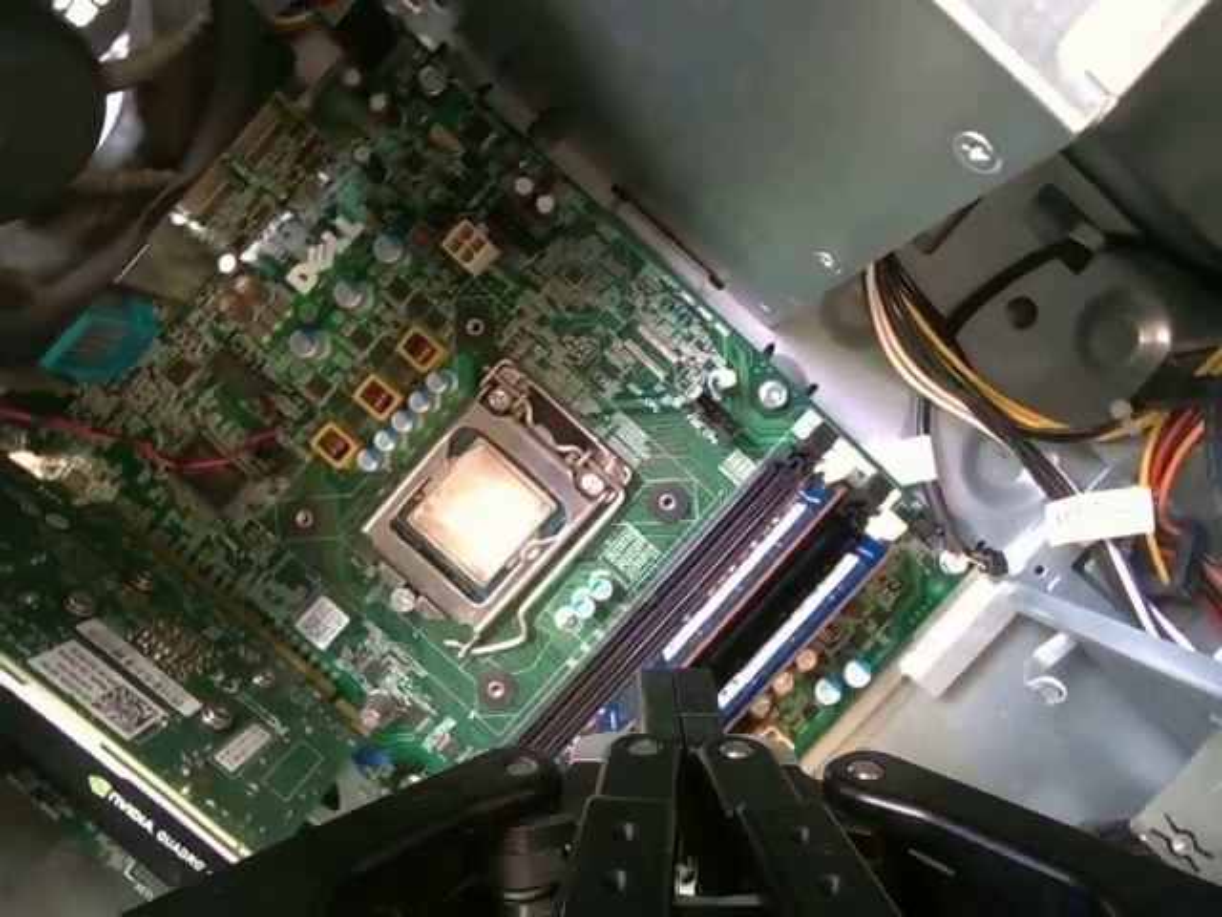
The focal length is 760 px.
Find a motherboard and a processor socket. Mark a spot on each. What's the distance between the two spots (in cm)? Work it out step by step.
Motherboard: pixel (573, 325), depth ≈ 21.7 cm
Processor socket: pixel (476, 512), depth ≈ 21.4 cm
Offset in the image plane ≈ 6.0 cm
Depth offset = 21.7 - 21.4 = 0.3 cm
Straight-line distance = √(offset in the image plane² + depth offset²) = √(6.0² + 0.3²) = 6.0 cm
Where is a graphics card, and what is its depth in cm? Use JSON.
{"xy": [113, 707], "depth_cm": 15.6}
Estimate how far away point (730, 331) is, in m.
0.217
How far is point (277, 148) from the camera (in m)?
0.215
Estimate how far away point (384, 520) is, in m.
0.216
